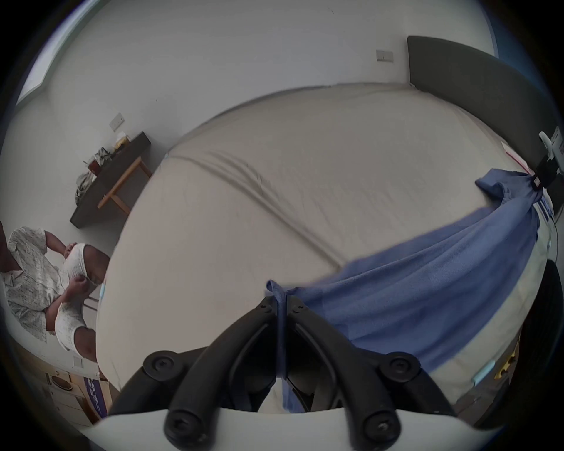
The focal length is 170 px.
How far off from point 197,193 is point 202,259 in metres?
0.222

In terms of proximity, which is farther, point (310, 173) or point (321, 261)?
point (310, 173)

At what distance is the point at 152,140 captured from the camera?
999mm

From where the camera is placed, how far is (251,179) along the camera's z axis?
0.380m

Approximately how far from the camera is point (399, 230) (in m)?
0.217

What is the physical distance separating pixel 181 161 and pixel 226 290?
67.5 centimetres

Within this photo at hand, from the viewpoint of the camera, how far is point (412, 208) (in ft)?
0.751

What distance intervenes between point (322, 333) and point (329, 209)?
23.0 cm

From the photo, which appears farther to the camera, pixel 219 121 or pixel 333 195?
pixel 219 121

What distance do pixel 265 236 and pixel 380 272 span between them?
182 millimetres

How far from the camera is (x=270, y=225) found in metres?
0.285

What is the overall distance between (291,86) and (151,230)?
1.216 meters

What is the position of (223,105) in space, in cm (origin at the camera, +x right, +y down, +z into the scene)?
(-42.4, -87.5, 95.3)

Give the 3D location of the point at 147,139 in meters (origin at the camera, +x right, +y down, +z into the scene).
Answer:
(-1.122, -0.727, 0.964)

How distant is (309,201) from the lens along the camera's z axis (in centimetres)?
29.5

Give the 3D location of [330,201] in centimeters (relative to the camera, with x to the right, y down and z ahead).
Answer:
(8.3, -4.3, 28.3)

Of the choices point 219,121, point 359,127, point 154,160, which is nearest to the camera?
point 359,127

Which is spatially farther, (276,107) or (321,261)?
(276,107)

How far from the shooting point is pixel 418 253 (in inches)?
6.69

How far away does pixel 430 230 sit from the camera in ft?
0.651

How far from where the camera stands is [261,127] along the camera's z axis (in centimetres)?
58.3

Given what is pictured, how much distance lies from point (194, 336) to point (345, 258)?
258mm

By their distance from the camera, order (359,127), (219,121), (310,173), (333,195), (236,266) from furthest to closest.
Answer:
(219,121), (359,127), (310,173), (333,195), (236,266)
